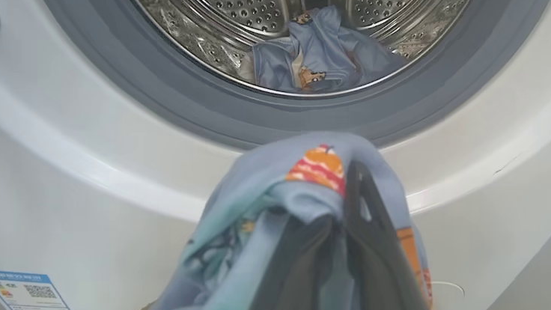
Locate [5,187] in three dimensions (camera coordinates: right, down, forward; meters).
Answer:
(-0.201, 0.023, 0.315)

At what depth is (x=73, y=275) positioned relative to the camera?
394mm

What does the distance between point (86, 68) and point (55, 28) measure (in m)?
0.030

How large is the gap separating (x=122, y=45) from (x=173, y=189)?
132mm

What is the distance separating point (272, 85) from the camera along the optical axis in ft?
1.295

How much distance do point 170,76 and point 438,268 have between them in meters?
0.335

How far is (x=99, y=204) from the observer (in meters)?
0.327

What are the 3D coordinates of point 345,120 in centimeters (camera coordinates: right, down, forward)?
(5.8, -2.8, 30.1)

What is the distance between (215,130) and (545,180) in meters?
0.291

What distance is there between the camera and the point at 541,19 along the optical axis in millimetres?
216

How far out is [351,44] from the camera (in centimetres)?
39.1

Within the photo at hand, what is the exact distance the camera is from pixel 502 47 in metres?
0.231

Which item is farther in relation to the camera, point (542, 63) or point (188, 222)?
point (188, 222)

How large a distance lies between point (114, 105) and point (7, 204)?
12.6 cm

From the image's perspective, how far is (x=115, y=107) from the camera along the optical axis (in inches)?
11.21

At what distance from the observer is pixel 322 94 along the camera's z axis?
35.7 cm

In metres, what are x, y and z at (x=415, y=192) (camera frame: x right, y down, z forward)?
(0.128, 0.035, 0.328)

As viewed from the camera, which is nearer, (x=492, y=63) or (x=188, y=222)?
(x=492, y=63)

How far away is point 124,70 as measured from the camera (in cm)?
26.4

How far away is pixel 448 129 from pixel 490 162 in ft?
0.174

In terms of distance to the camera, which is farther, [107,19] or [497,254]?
[497,254]
